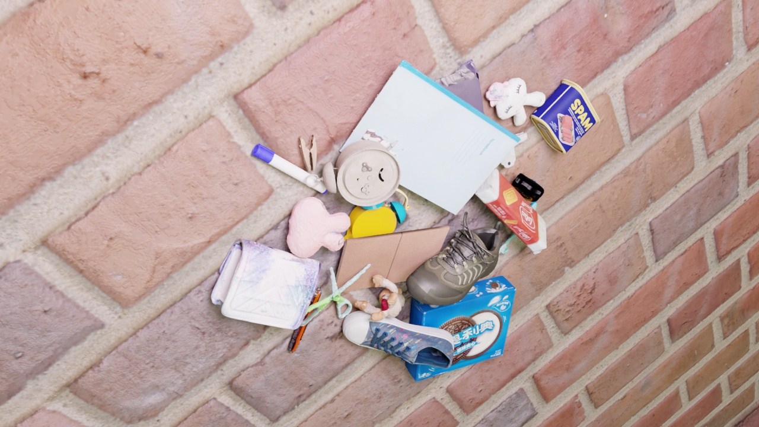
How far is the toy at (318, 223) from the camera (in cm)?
91.4
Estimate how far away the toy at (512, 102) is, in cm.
98.2
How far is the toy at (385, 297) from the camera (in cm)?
105.4
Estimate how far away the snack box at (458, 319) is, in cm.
120.2
